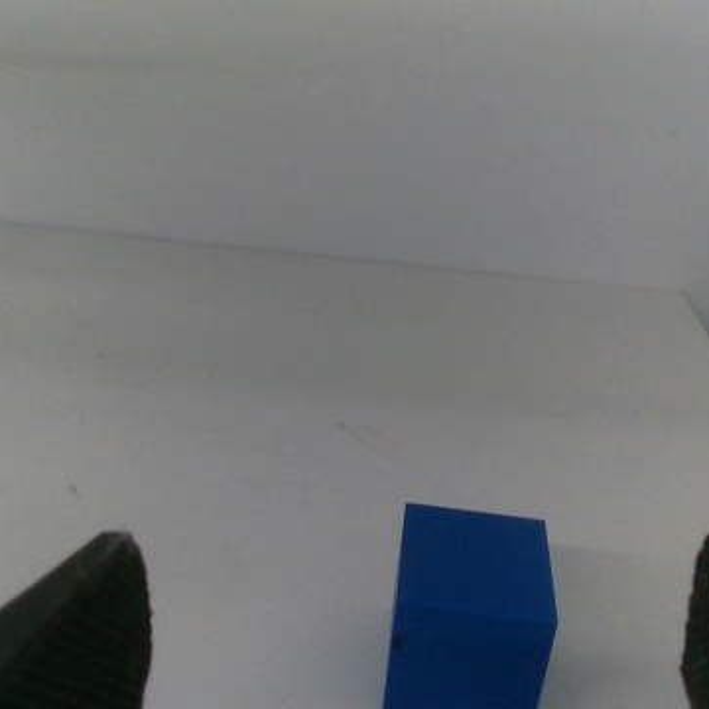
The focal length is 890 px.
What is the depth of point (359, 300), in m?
0.59
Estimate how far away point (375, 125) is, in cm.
60.8
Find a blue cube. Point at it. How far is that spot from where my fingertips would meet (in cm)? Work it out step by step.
Where the fingertips would meet: at (417, 599), depth ≈ 11.9 cm
Blue cube: at (475, 603), depth ≈ 26.5 cm
Forward = object depth - fingertip depth = 26.5 - 11.9 = 14.6 cm
Right of the fingertips ≈ 2.6 cm
Down from the fingertips ≈ 4.1 cm
Straight-line distance = √(forward² + right² + down²) = √(14.6² + 2.6² + 4.1²) = 15.4 cm
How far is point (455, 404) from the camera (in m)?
0.48
